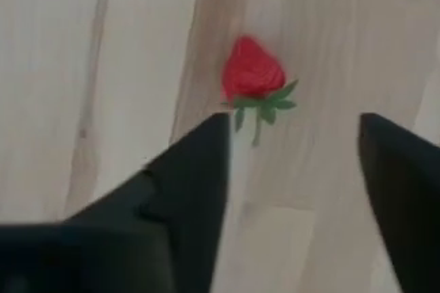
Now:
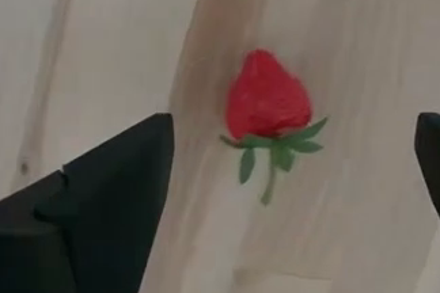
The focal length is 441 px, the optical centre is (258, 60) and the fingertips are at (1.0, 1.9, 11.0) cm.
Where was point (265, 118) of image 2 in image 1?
[251, 86]
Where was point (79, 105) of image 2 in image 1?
[118, 86]
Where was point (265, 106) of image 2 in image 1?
[250, 77]
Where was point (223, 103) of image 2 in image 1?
[220, 77]
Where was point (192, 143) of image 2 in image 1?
[200, 108]
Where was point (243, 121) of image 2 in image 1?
[235, 89]
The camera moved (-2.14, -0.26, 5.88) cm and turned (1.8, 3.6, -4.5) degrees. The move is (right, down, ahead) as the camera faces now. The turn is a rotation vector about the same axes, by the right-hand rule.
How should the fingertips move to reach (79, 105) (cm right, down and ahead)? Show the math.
Same point in image 1: (118, 86)
Lens distortion: small
Without the rotation = (118, 86) rotated by (-1.8, -3.6, 4.5) degrees = (84, 88)
Disparity in y = 88 - 105 = -17 px
Pixels from centre = 88 - 60 = 28 px
Depth = (focal length · move down - pixels from centre · move ahead) / disparity = (441 · (-0.26) - 28 · 5.88) / (-17) = (-114.66 - 164.64) / (-17) = -279.3 / (-17) = 16.4 cm
Right of the camera = (x - centre x) · depth / focal length = (79 - 258) · 16.4 / 441 = -6.7 cm
Down from the camera = (y - centre y) · depth / focal length = (105 - 60) · 16.4 / 441 = 1.7 cm
Offset = (right, down, depth) - fingertips = (-6.7, 1.7, 16.4) - (1.0, 1.9, 11.0) = (-7.7, -0.2, 5.4) cm
If I closed now, would that point be between the fingertips? no
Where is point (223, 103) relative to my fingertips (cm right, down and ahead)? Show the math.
Same point in image 1: (220, 77)
Lens distortion: small
Without the rotation = (220, 77) rotated by (-1.8, -3.6, 4.5) degrees = (190, 87)
Disparity in x = 190 - 223 = -33 px
Pixels from centre = 190 - 258 = -68 px
Depth = (focal length · move right - pixels from centre · move ahead) / disparity = (441 · (-2.14) - (-68) · 5.88) / (-33) = (-943.74 - (-399.84)) / (-33) = -543.9 / (-33) = 16.5 cm
Right of the camera = (x - centre x) · depth / focal length = (223 - 258) · 16.5 / 441 = -1.3 cm
Down from the camera = (y - centre y) · depth / focal length = (103 - 60) · 16.5 / 441 = 1.6 cm
Offset = (right, down, depth) - fingertips = (-1.3, 1.6, 16.5) - (1.0, 1.9, 11.0) = (-2.3, -0.3, 5.5) cm
If I closed now, would that point be between the fingertips? no
